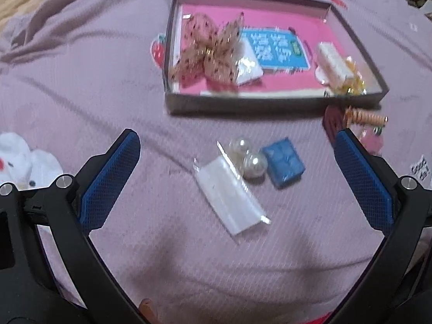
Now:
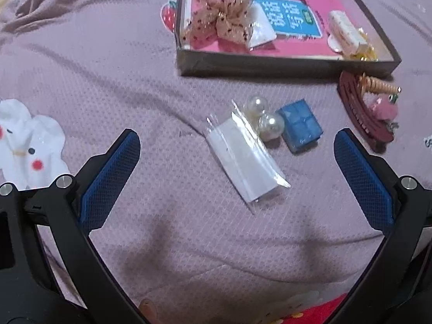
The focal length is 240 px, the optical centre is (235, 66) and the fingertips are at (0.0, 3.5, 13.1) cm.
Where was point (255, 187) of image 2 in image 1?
[239, 222]
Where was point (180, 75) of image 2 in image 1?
[169, 114]
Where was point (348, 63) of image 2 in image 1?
[334, 98]
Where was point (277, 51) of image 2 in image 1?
[264, 87]
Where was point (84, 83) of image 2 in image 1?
[79, 121]
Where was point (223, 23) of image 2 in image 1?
[210, 63]
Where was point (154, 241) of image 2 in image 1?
[148, 268]
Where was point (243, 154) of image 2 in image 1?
[228, 192]
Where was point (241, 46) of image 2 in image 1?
[227, 85]
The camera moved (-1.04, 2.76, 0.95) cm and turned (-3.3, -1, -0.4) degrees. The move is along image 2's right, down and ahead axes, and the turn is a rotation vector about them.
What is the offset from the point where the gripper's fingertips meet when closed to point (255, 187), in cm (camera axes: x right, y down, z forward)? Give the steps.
Match in image 1: (239, 222)
Lens distortion: too large to triangulate
Estimated depth ≈ 17.2 cm
Right of the camera ≈ 1.6 cm
Down from the camera ≈ 9.6 cm
Offset = (right, down, depth) - fingertips = (1.6, 9.6, 17.2) - (0.0, 3.5, 13.1) = (1.6, 6.1, 4.1) cm
Between the fingers? no
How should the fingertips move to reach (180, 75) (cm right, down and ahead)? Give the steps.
Match in image 1: (169, 114)
Lens distortion: too large to triangulate
Estimated depth ≈ 24.1 cm
Right of the camera = (x - centre x) × depth / focal length = (180 - 235) × 24.1 / 240 = -5.5 cm
Down from the camera = (y - centre y) × depth / focal length = (75 - 66) × 24.1 / 240 = 0.9 cm
Offset = (right, down, depth) - fingertips = (-5.5, 0.9, 24.1) - (0.0, 3.5, 13.1) = (-5.5, -2.6, 11.0) cm
Between the fingers? no
